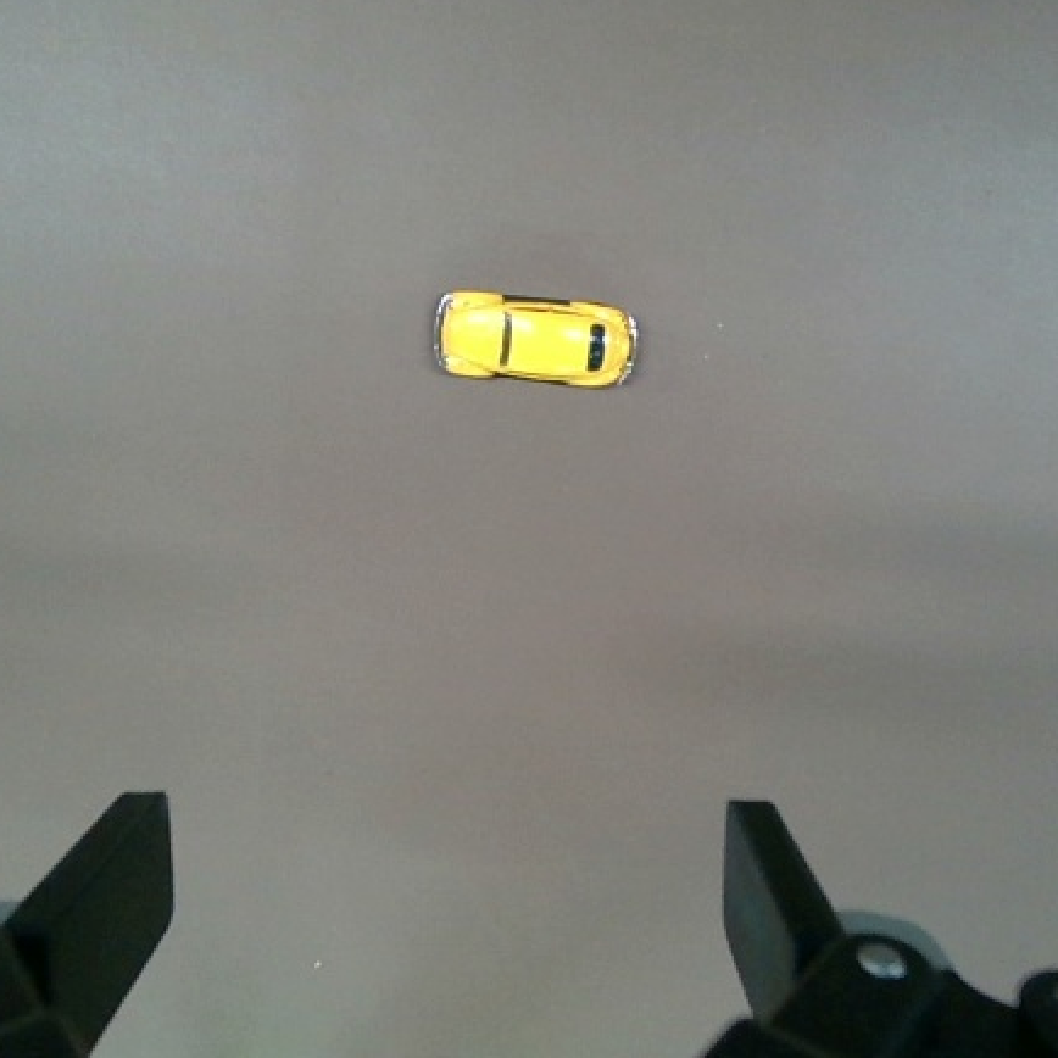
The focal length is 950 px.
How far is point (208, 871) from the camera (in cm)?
62.1
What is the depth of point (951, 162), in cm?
51.9
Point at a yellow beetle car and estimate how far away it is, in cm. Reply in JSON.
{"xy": [552, 340], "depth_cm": 50.7}
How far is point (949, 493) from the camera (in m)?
0.556
